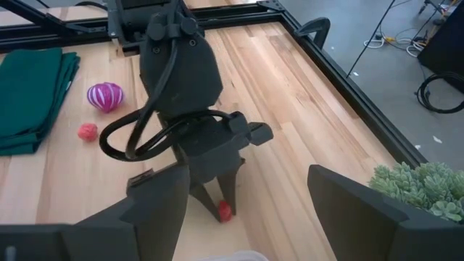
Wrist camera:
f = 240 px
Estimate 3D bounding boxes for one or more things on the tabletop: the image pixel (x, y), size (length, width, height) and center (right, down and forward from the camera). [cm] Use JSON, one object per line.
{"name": "purple striped onion", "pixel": [106, 96], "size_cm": [5.2, 2.9, 4.5], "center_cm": [-20.8, -5.1, 39.0]}

